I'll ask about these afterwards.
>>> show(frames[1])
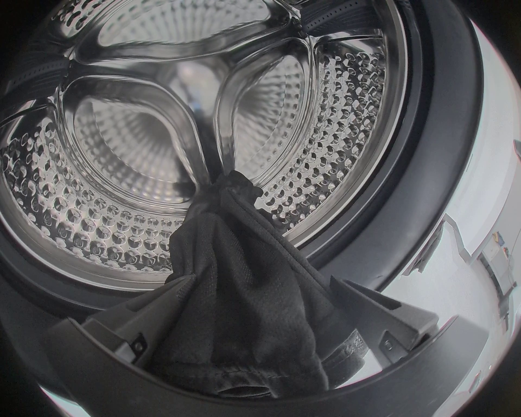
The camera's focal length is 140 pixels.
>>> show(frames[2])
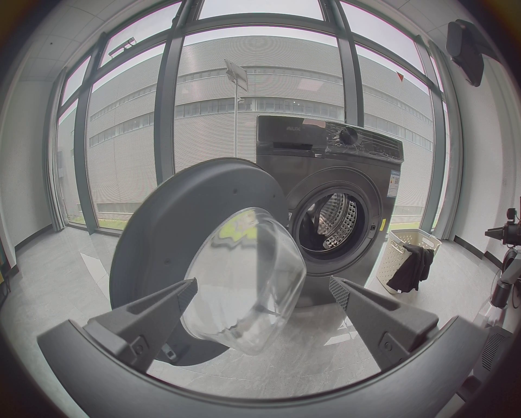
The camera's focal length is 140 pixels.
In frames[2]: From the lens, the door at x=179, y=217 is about 141 mm away.
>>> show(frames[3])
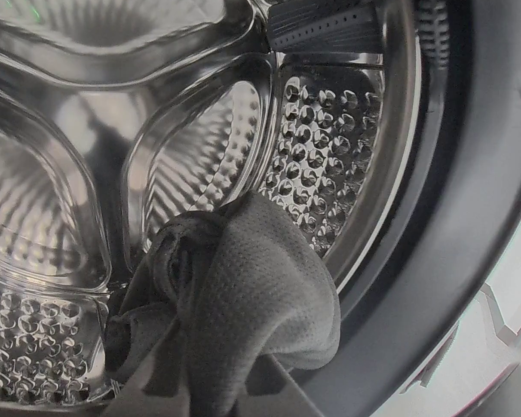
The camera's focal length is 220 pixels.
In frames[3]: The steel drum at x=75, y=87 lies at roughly 139 mm from the camera.
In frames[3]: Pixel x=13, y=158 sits 131 mm from the camera.
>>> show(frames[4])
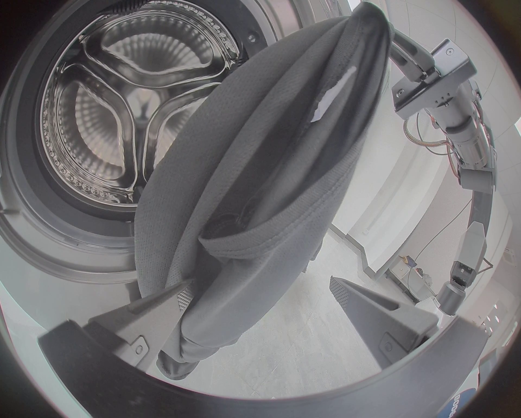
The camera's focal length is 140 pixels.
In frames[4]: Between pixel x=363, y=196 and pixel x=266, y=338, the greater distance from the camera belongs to pixel x=363, y=196.
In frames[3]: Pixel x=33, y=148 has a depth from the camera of 139 mm.
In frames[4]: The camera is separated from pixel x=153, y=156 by 327 mm.
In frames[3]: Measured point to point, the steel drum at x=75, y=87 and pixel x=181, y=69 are 110 mm apart.
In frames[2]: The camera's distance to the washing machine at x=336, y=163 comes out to 409 mm.
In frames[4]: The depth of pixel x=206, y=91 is 306 mm.
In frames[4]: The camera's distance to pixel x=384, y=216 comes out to 1922 mm.
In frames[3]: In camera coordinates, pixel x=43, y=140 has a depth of 141 mm.
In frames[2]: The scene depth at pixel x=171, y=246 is 136 mm.
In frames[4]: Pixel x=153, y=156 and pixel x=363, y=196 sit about 2463 mm from each other.
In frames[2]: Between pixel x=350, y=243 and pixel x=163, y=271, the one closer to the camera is pixel x=163, y=271.
